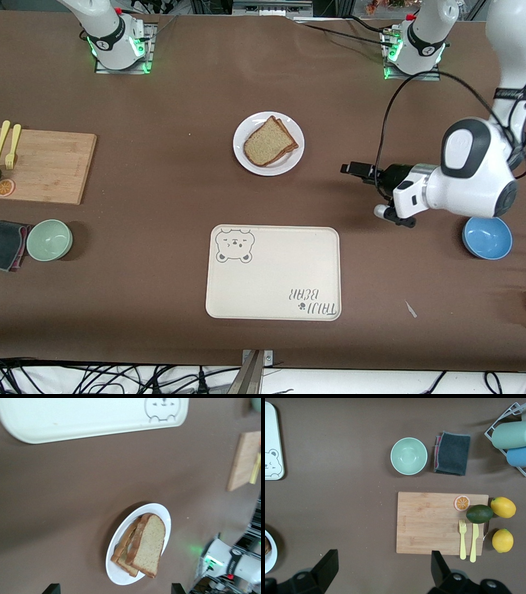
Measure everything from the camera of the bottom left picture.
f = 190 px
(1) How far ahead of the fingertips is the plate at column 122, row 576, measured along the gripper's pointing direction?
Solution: Roughly 30 centimetres ahead of the tips.
